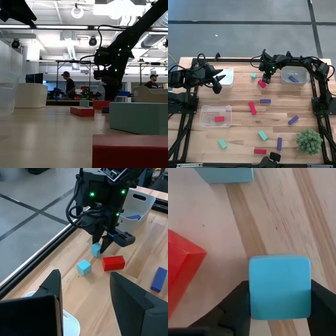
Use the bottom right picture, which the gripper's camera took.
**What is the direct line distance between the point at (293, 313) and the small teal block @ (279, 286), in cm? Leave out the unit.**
1.5

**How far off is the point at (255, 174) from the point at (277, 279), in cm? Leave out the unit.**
7.1

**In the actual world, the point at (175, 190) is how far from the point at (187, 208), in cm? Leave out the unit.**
1.4

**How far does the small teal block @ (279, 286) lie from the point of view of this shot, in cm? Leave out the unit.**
9.1

